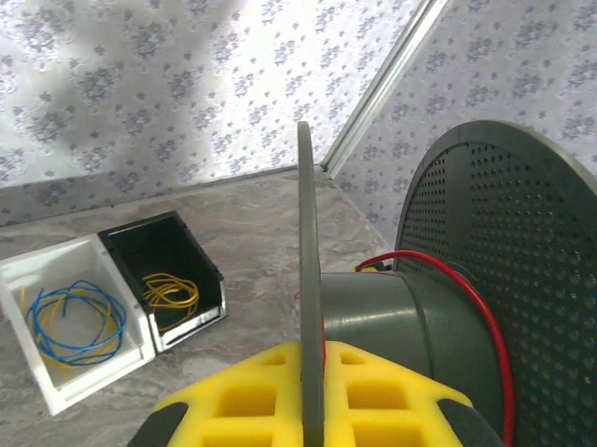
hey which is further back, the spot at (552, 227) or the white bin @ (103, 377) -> The white bin @ (103, 377) is the more distant one.
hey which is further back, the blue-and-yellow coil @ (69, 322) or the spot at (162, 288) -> The spot at (162, 288) is the more distant one.
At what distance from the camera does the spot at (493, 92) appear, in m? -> It's roughly 0.703 meters from the lens.
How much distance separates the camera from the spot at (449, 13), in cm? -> I'd say 72.1 centimeters.
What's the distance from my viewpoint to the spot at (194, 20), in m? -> The camera is 0.476 meters from the spot at (194, 20).
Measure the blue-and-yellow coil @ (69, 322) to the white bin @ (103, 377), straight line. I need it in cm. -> It's about 10.1 centimeters.
